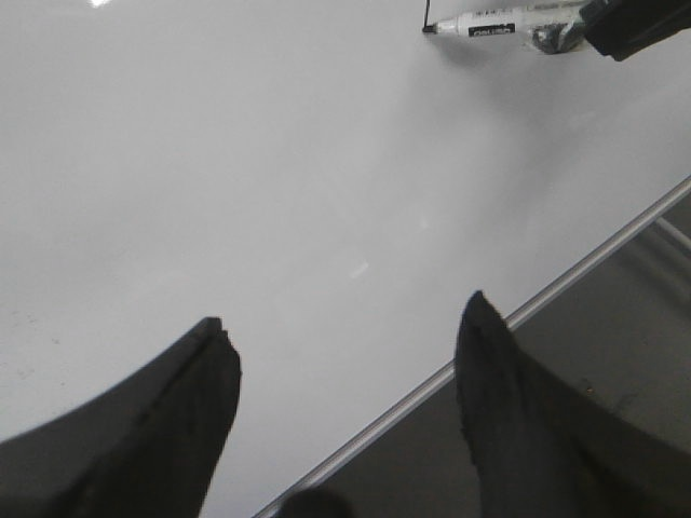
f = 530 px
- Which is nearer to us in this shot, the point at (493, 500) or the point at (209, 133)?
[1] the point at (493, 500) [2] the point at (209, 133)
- 1
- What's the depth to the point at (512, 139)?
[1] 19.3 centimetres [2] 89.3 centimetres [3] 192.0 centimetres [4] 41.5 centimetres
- 4
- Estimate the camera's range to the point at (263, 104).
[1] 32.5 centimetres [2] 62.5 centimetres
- 1
